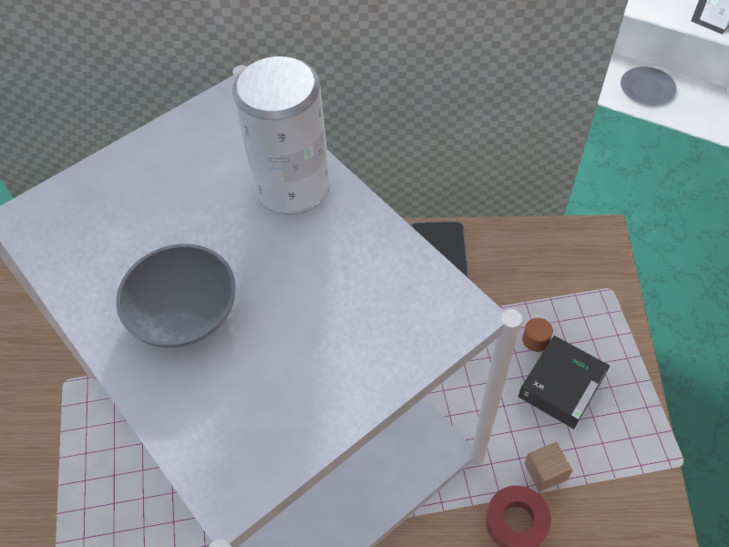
Query: Camera-to-pixel (568, 376) range (millimeters)?
Result: Close to 888 mm.
Query: At what distance from the camera does the bowl at (176, 295) appear (millimeters)?
Result: The camera is 626 mm from the bowl at (176, 295).
Query: Give the 3D distance separating the bowl at (176, 295) and pixel (568, 376). Report lengths in millimeters.
Result: The distance is about 473 mm.
